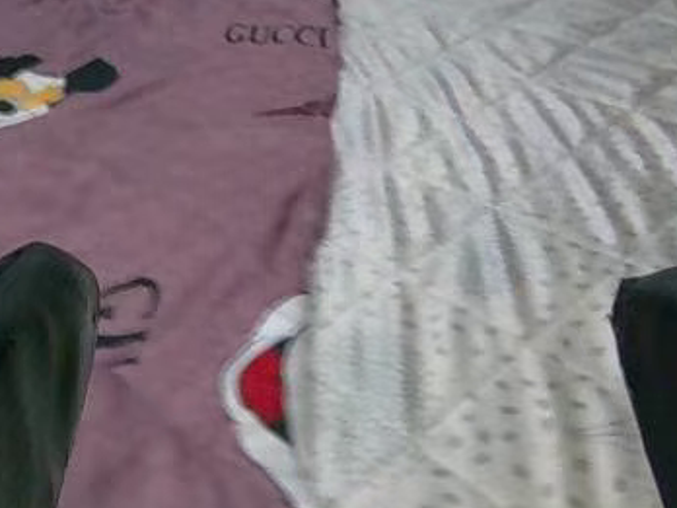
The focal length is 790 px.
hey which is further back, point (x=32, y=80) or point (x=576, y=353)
Point (x=32, y=80)
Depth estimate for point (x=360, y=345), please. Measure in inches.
17.8 in
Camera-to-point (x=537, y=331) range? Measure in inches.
18.1 in
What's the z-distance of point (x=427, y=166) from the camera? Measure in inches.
23.6 in
